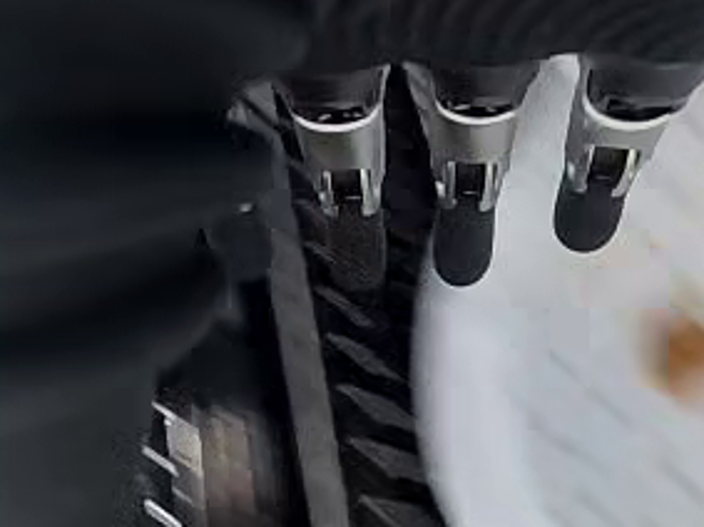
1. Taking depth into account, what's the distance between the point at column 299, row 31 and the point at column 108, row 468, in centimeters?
The distance is about 3.9 cm.
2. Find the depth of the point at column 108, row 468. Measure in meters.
Looks like 0.066 m.
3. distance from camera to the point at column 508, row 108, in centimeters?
It's 13.1 cm away.
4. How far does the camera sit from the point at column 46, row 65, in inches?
The point at column 46, row 65 sits about 2.0 in away.
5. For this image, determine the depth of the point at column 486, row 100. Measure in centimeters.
Approximately 12.7 cm.
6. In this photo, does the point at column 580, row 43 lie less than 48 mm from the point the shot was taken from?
No
